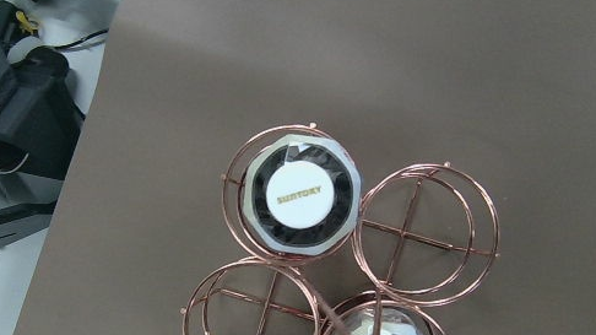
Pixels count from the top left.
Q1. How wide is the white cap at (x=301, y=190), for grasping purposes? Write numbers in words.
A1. Four centimetres.

